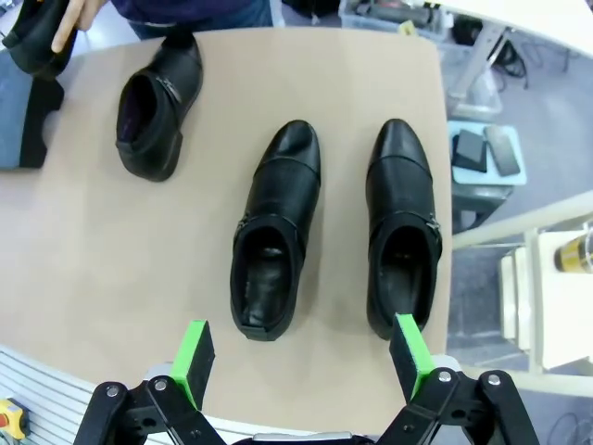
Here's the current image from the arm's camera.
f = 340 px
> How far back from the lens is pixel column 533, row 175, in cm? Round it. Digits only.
131
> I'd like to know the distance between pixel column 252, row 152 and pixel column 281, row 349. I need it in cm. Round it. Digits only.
26
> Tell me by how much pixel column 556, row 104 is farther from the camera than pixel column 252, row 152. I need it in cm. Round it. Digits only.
92
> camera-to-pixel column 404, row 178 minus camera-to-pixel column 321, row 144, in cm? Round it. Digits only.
-8
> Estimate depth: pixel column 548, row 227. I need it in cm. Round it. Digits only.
63
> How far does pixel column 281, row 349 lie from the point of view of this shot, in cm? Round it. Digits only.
40
